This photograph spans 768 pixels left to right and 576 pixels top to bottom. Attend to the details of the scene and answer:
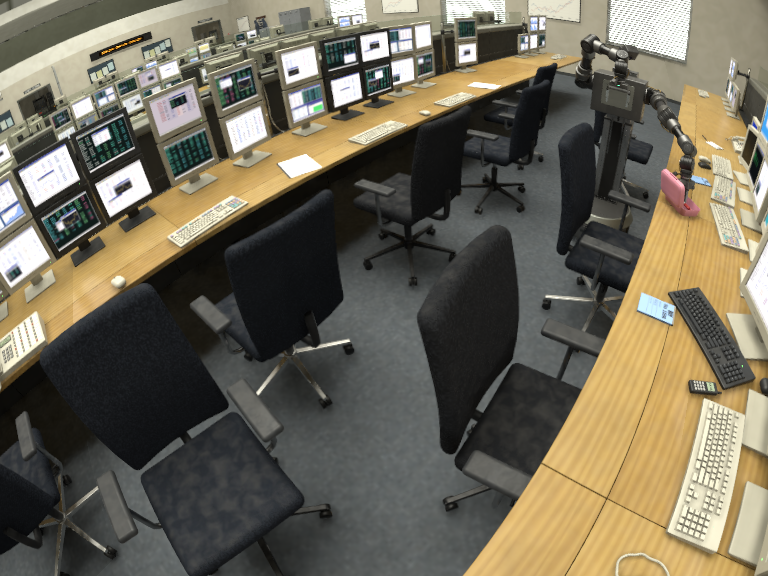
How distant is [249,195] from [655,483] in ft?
7.35

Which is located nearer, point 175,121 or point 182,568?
point 182,568

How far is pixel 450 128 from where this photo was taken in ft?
6.16

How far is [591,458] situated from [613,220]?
7.143 feet

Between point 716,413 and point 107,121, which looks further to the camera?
point 107,121

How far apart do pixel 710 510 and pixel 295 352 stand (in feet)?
6.17

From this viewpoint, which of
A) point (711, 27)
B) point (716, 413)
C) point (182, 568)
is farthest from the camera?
point (711, 27)

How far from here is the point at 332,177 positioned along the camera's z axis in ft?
12.26

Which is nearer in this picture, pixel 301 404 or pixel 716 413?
pixel 716 413

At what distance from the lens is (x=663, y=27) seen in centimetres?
553.3

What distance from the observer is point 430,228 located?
287.4cm

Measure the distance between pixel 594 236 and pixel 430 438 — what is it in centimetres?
136.0

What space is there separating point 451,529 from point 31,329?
2.10m

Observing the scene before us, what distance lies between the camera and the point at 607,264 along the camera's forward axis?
1753mm

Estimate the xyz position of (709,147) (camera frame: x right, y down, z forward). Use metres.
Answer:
(2.699, -1.165, 2.358)

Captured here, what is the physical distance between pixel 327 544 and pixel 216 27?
19.90 metres

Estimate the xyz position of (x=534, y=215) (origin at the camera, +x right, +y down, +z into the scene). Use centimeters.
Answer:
(122.7, -59.1, 303.7)

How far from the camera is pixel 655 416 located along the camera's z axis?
0.90 meters

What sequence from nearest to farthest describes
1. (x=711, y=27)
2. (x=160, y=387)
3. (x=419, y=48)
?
(x=160, y=387)
(x=419, y=48)
(x=711, y=27)

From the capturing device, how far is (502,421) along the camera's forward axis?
1.22 metres

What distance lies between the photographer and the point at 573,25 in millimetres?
6500

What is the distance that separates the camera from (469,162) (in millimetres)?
3877

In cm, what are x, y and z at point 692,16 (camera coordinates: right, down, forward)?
(590.5, -519.7, 464.9)
